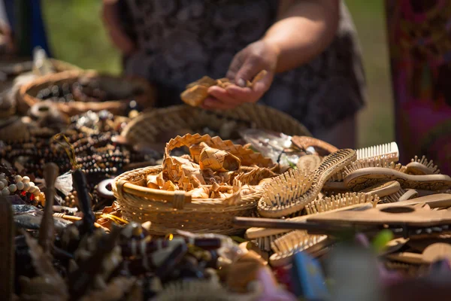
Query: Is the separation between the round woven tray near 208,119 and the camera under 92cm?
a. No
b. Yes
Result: a
